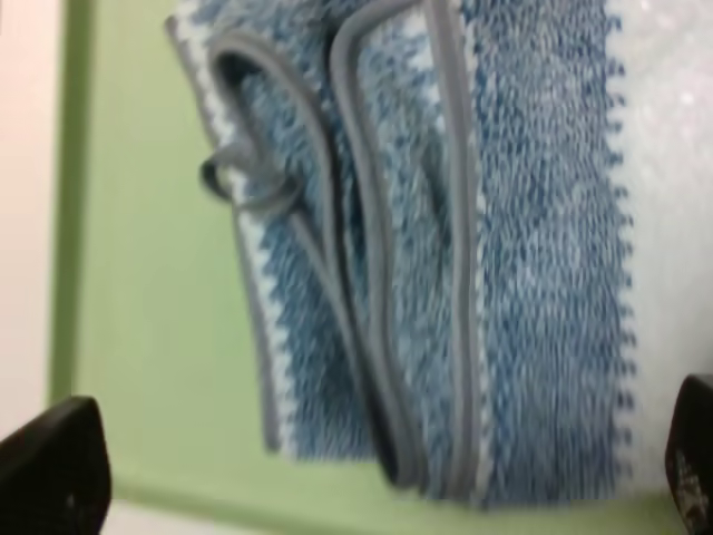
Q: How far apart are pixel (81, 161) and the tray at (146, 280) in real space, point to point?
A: The distance is about 5.2 centimetres.
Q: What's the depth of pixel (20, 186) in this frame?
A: The depth is 27.0 centimetres.
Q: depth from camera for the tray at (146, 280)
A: Around 26.9 centimetres.
